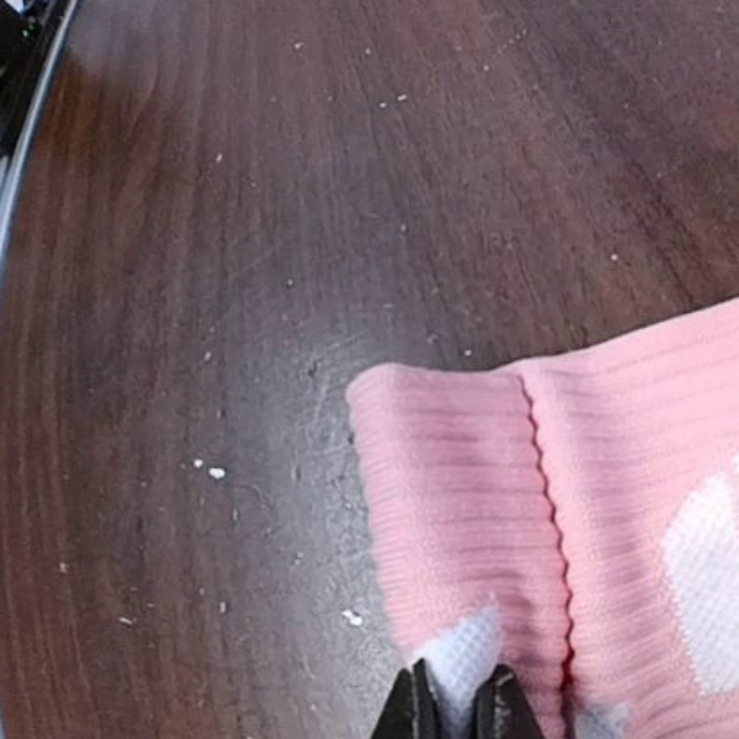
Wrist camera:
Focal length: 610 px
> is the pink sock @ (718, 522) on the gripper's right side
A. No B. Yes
B
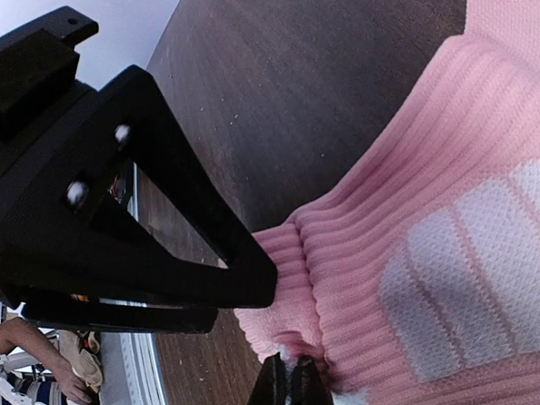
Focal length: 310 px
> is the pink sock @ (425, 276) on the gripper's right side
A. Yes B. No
A
